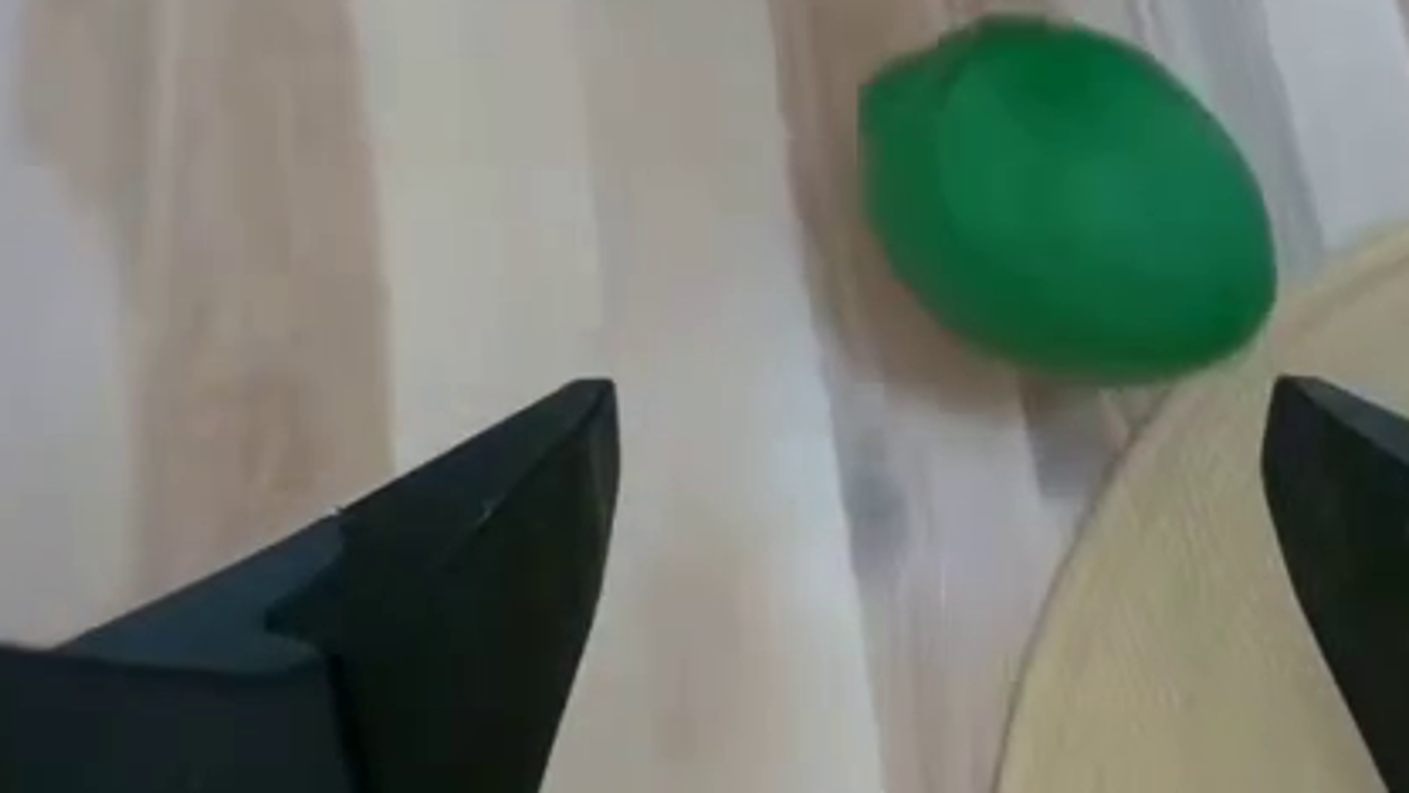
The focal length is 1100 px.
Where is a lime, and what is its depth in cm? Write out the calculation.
Position in the image: (1068, 201)
Edges: (973, 24), (1151, 382)
Span in pixels = √((1151 - 973)² + (382 - 24)²) = 400 px
True span ≈ 8.0 cm
Depth = focal length · true span / span in pixels = 1100 · 8.0 / 400 = 22.0 cm
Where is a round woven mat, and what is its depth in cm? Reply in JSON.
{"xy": [1187, 625], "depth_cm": 23.9}
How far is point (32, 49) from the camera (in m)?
0.221
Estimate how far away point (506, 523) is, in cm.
7.7
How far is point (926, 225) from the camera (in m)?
0.214
